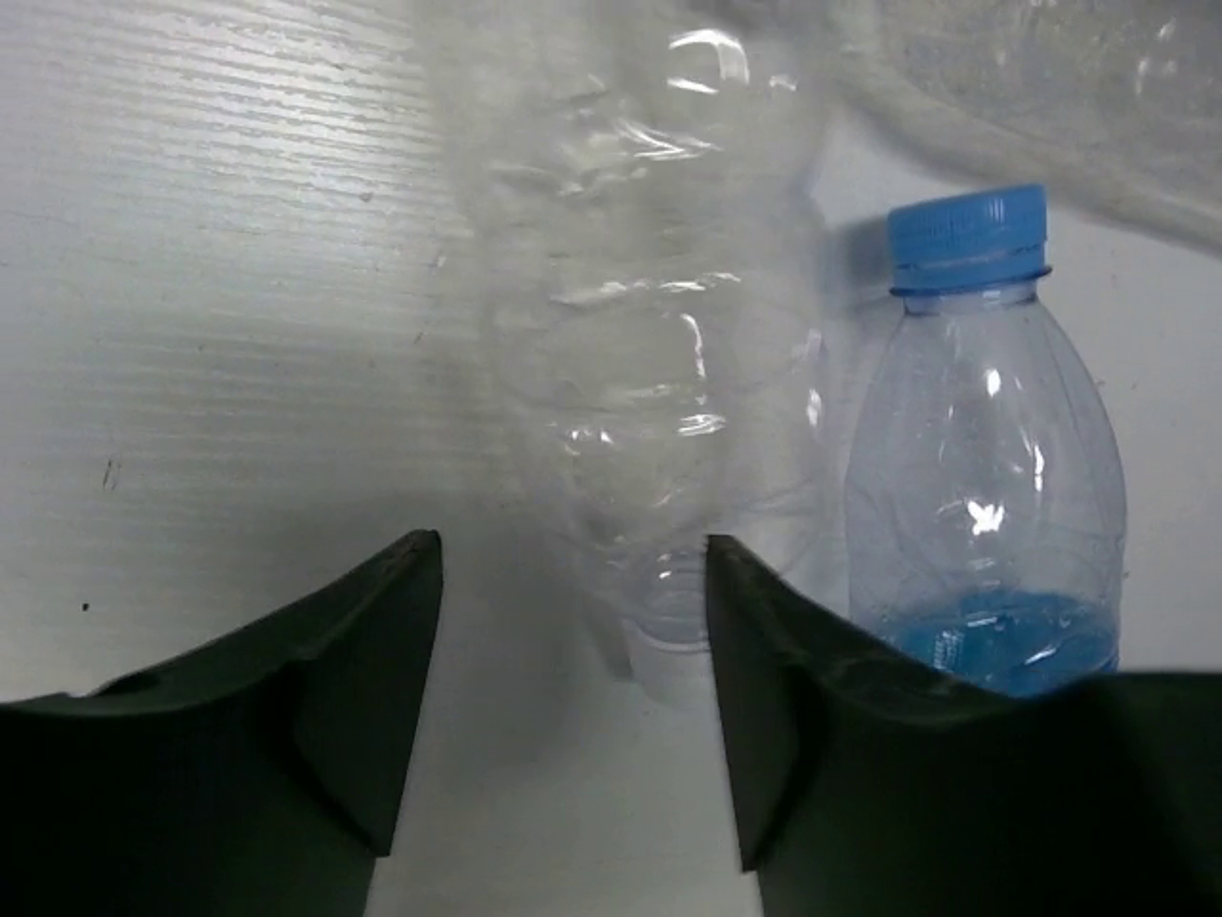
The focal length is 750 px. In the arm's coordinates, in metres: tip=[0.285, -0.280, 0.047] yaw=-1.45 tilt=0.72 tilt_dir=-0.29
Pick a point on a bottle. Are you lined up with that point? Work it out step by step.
Bottle: pixel (986, 478)
Spot straight below the gripper: (527, 502)
Gap right in the picture ≈ 0.103 m
Gap up in the picture ≈ 0.007 m
Picture right, in the arm's axes = (cos(yaw), sin(yaw)) = (cos(-1.45), sin(-1.45)) = (0.121, -0.993)
Picture up, in the arm's axes = (-sin(yaw), cos(yaw)) = (0.993, 0.121)
Move = gap right × picture right + gap up × picture up = 0.103 × (0.121, -0.993) + 0.007 × (0.993, 0.121) = (0.019, -0.101) m
New position = tip + move = (0.285, -0.280) + (0.019, -0.101) = (0.304, -0.381) m
Distance to move = √(0.019² + (-0.101)²) = 0.103 m
Lined up (within 0.02 m)? 0.103 ≥ 0.02, so no
